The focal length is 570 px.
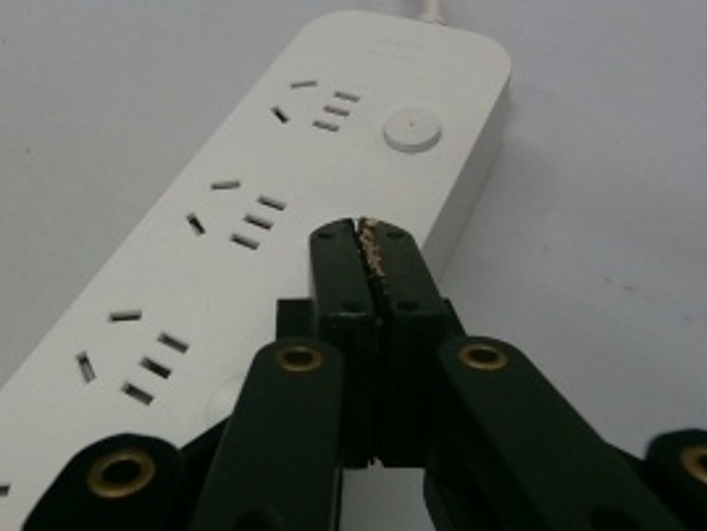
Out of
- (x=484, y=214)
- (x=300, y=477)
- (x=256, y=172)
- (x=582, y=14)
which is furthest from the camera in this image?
(x=582, y=14)

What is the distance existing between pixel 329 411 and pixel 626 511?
0.03 metres

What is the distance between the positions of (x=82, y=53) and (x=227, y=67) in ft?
0.23

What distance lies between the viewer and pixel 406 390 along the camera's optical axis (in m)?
0.08

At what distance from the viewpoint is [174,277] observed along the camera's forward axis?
12.9 cm

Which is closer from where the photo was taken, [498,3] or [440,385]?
[440,385]

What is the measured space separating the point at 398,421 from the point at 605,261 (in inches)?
4.15

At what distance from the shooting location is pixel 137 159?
0.20 meters

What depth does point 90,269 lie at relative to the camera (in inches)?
6.69

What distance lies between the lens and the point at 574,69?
0.683 ft

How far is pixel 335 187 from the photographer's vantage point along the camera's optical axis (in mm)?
142

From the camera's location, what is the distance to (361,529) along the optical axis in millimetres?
126

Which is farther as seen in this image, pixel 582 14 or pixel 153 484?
pixel 582 14

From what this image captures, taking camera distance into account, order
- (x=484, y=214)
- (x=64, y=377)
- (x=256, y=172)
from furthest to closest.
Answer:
(x=484, y=214), (x=256, y=172), (x=64, y=377)

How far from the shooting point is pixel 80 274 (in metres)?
0.17

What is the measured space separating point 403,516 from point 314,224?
68mm

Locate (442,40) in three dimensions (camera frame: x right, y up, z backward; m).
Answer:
(0.026, 0.067, -0.172)

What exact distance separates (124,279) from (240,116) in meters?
0.06

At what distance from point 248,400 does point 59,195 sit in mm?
157

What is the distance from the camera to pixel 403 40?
17.3 cm

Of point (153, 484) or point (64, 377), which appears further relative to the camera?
point (64, 377)

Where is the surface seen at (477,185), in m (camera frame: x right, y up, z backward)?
(0.035, 0.023, -0.168)

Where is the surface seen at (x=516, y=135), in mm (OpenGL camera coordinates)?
(53, 43, -192)
